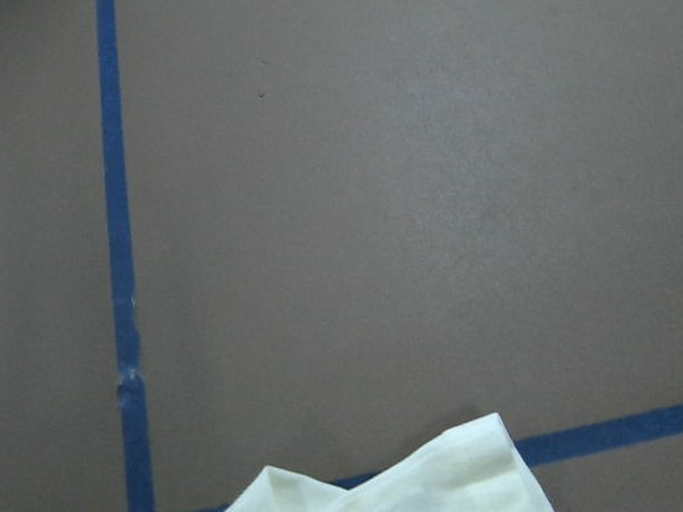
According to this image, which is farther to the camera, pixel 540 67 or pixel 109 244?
pixel 540 67

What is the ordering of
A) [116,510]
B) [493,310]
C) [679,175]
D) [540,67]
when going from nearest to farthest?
[116,510]
[493,310]
[679,175]
[540,67]

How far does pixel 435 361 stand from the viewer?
234mm

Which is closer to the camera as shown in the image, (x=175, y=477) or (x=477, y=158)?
(x=175, y=477)

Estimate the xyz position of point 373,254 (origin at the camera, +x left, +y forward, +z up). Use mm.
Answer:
(-13, 255, 1)

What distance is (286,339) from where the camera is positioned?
0.241m

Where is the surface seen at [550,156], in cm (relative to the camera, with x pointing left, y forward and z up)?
(-9.2, 26.9, 4.4)

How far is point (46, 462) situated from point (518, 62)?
268 mm

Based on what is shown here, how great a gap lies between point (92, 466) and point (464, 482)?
13.6cm

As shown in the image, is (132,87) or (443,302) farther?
(132,87)

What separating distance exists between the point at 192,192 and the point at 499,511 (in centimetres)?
18.0

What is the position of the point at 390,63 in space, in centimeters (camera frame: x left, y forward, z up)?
(-2.4, 29.7, 9.4)

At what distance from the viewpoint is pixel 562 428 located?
8.70 inches

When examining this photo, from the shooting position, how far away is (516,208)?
0.853 feet

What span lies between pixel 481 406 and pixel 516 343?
2.9 centimetres

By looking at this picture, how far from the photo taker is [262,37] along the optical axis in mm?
309

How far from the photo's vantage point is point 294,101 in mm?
291

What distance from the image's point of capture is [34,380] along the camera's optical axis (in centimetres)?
23.9

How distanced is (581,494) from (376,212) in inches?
5.24

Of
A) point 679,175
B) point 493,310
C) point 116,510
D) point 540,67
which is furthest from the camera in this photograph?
point 540,67

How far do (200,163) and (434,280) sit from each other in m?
0.120

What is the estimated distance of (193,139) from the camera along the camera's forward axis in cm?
28.6

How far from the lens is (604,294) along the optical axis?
242mm
